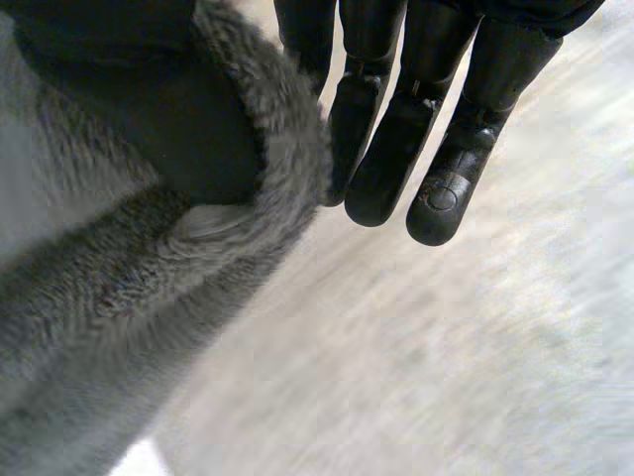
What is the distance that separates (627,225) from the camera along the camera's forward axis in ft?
1.957

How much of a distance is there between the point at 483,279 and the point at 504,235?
8.0cm

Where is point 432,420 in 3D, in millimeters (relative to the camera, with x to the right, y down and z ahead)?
(167, 262, 545)

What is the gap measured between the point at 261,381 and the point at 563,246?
0.507 meters

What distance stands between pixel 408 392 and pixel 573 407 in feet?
0.724

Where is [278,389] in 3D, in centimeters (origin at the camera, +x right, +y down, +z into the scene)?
(-5.2, 23.1, 58.3)

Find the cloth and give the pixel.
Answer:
(120, 298)

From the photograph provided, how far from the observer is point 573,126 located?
0.660m

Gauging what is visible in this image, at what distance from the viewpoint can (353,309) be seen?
60.6 cm

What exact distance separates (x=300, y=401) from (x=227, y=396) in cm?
11.2

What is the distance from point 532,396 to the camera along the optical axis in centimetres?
53.9

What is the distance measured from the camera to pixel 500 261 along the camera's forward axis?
0.602 m

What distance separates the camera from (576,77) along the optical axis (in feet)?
2.263

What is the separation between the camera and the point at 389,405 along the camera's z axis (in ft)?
1.832

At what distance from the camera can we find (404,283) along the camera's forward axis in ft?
1.999
